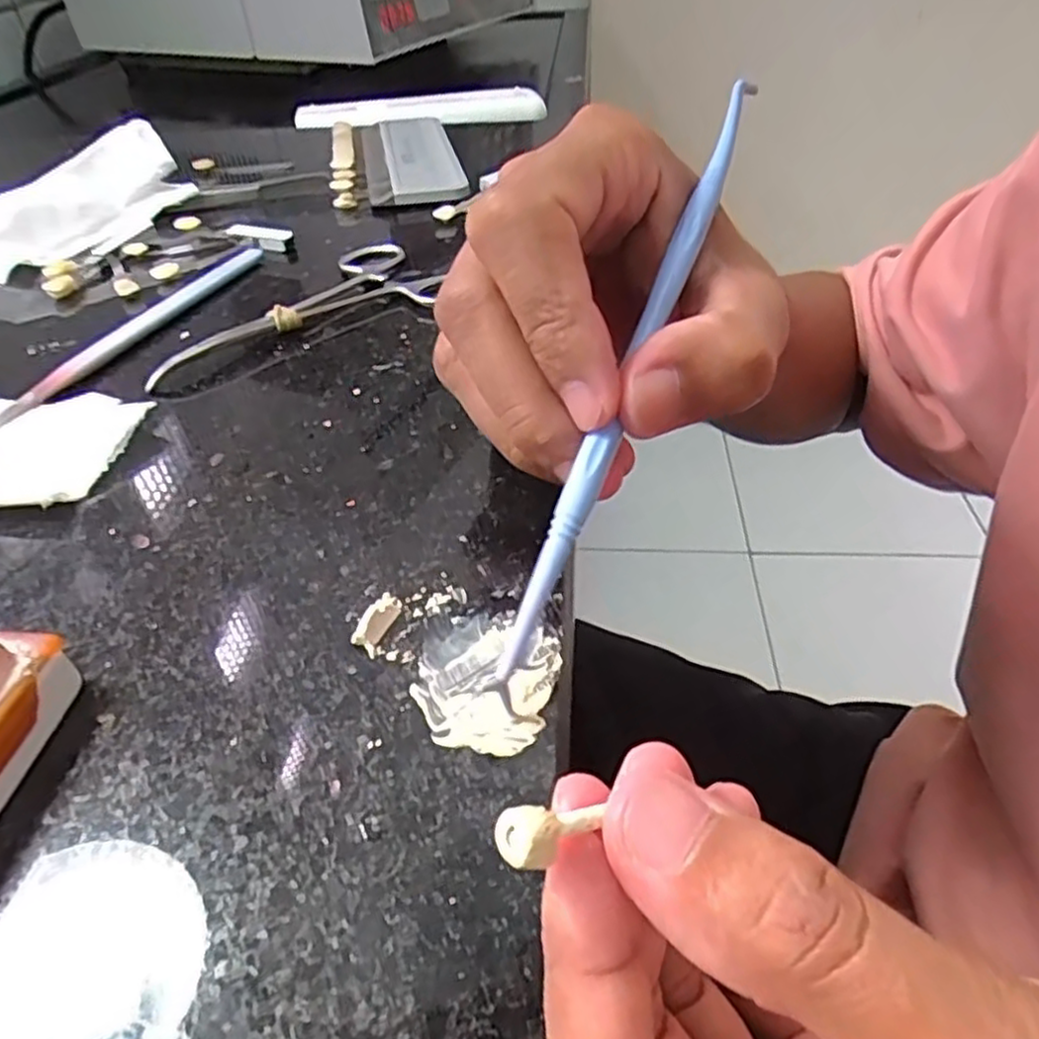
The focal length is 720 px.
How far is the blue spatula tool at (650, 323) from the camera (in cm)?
15.7
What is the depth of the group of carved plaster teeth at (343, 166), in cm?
40.1
